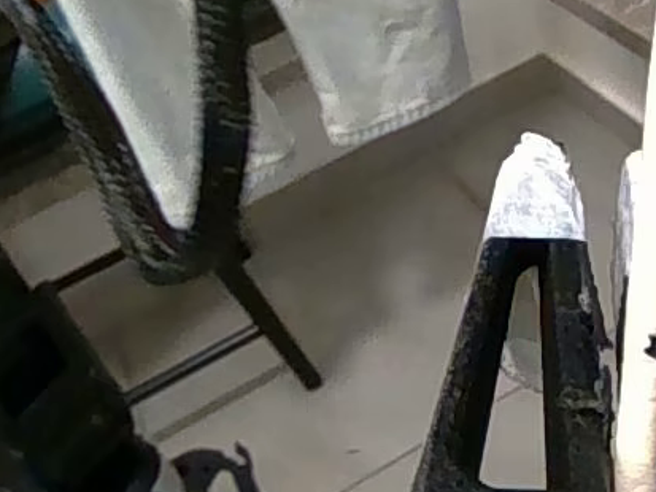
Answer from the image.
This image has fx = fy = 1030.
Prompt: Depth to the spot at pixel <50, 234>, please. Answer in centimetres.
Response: Approximately 172.6 cm

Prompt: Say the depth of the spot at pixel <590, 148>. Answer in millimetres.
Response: Approximately 1674 mm

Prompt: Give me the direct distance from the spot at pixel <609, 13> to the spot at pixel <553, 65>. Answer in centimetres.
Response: Approximately 33.9 cm

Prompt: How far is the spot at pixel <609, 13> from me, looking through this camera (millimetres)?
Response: Approximately 1499 mm

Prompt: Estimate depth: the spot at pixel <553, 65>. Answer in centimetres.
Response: Approximately 183.7 cm

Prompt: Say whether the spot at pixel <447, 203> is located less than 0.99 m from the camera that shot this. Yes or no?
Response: No

